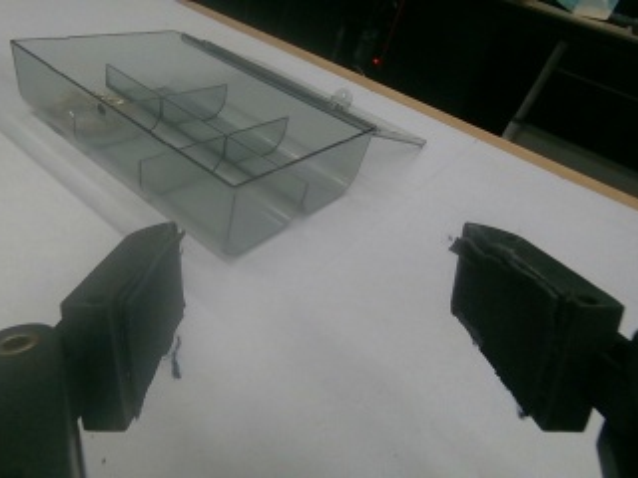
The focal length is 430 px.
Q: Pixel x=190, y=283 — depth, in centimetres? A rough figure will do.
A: roughly 19cm
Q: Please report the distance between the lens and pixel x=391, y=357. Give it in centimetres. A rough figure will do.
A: roughly 19cm
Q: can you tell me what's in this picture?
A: a see-through grey plastic box with dividers and an open lid sits on a white table, with two dark gripper fingers in the foreground.
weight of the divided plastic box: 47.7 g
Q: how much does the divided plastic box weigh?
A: 47.7 g
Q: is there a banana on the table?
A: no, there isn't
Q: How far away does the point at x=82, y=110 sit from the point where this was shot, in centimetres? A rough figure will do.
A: roughly 22cm
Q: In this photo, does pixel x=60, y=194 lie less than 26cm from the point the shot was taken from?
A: yes
